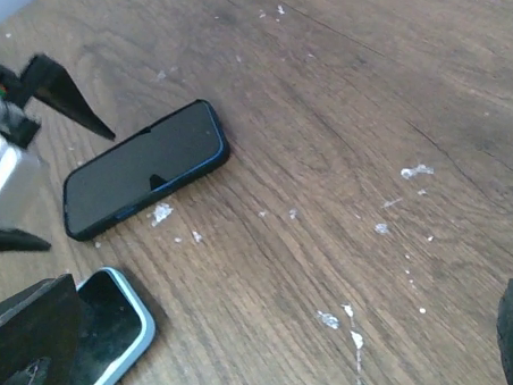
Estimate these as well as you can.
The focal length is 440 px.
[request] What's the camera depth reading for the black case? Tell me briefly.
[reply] The camera is separated from the black case by 0.355 m.
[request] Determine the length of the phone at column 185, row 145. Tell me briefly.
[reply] Judging from the image, the phone at column 185, row 145 is about 0.153 m long.
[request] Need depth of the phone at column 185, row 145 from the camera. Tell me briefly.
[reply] The phone at column 185, row 145 has a depth from the camera of 0.370 m.
